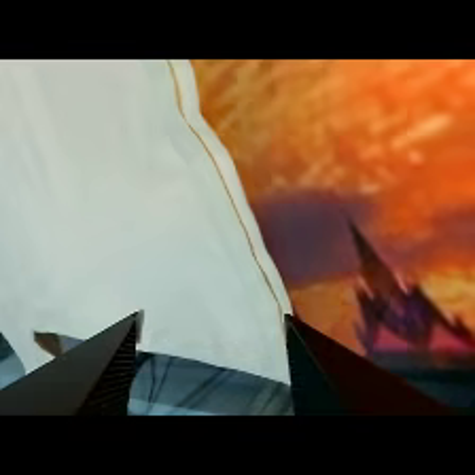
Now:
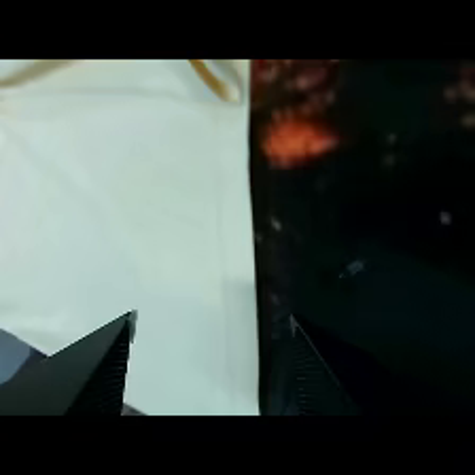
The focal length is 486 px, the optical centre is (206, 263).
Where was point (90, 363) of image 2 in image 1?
on the gripper
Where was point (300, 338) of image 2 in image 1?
on the gripper
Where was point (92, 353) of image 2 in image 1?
on the gripper
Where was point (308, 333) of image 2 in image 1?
on the gripper
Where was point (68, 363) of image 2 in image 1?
on the gripper
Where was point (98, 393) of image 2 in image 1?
on the gripper
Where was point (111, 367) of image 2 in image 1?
on the gripper
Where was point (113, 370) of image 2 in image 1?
on the gripper
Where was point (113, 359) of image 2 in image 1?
on the gripper
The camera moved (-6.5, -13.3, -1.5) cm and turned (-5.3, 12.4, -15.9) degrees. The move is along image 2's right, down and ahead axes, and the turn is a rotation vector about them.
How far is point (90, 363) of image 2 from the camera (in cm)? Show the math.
In image 1: it moves with the camera, so can't triangulate
Estimated depth ≈ 15.3 cm
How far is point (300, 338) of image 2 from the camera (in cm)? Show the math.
In image 1: it moves with the camera, so can't triangulate
Estimated depth ≈ 18.9 cm
